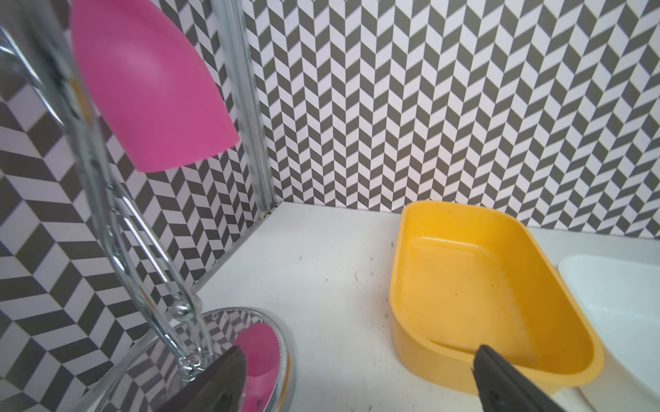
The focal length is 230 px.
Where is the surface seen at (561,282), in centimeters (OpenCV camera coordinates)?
(20.9, 5.6, 22.9)

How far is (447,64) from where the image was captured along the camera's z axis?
14.65 inches

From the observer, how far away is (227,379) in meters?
0.080

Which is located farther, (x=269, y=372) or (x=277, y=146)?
(x=277, y=146)

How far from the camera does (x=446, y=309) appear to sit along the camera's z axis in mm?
274

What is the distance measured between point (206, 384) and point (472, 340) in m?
0.256

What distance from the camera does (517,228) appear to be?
0.317m

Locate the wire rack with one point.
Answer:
(117, 227)

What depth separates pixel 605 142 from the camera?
38.1 cm

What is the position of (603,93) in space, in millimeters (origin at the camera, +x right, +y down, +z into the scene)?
(385, -186, 352)

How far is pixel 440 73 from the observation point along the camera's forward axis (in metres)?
0.380

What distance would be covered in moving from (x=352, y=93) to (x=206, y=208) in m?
0.322

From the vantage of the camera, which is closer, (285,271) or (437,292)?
(437,292)

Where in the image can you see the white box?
(625, 303)

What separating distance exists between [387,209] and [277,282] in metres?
0.283

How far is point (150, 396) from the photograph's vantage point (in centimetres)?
19.2

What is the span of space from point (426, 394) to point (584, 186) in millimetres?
461

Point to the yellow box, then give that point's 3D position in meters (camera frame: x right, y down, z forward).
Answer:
(464, 285), at (0.150, 0.078, 0.304)

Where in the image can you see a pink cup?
[149, 88]

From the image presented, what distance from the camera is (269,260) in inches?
14.34
